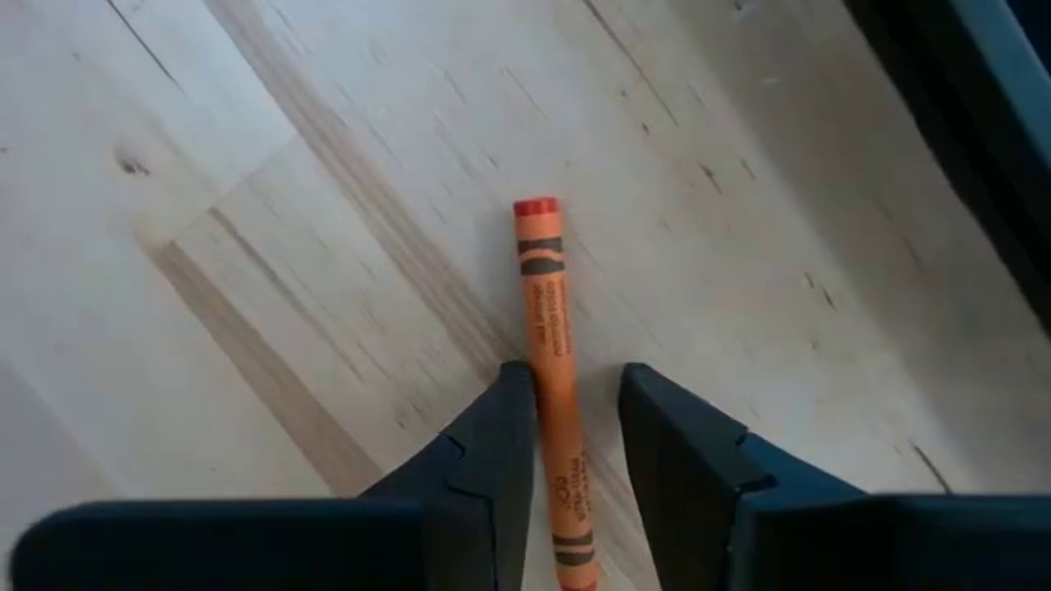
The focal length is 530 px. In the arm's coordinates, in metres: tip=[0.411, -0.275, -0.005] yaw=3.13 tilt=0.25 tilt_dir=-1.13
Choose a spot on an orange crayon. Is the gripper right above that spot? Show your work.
Orange crayon: pixel (550, 386)
Where the gripper would land: (587, 385)
Gap right in the image ≈ -0.007 m
Gap up in the image ≈ 0.003 m
Image right, in the arm's axes = (cos(yaw), sin(yaw)) = (cos(3.13), sin(3.13)) = (-1.000, 0.012)
Image up, in the arm's axes = (-sin(yaw), cos(yaw)) = (-0.012, -1.000)
Move = gap right × image right + gap up × image up = -0.007 × (-1.000, 0.012) + 0.003 × (-0.012, -1.000) = (0.007, -0.003) m
Goal = tip + move = (0.411, -0.275) + (0.007, -0.003) = (0.418, -0.278) m
Distance to move = √(0.007² + (-0.003)²) = 0.008 m
Lined up (within 0.02 m)? 0.008 < 0.02, so yes
